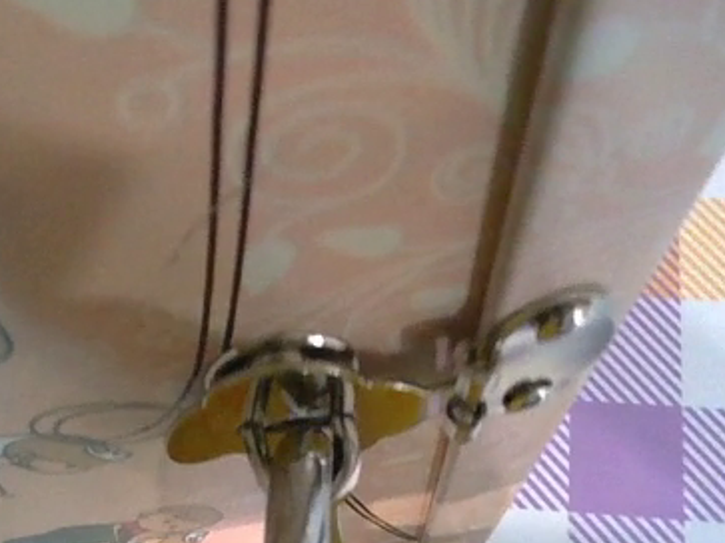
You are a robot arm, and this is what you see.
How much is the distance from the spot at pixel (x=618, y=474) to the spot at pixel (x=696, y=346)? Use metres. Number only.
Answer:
0.123
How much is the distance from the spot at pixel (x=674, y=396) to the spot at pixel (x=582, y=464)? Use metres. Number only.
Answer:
0.093
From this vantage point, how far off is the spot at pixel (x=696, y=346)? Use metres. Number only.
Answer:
0.645
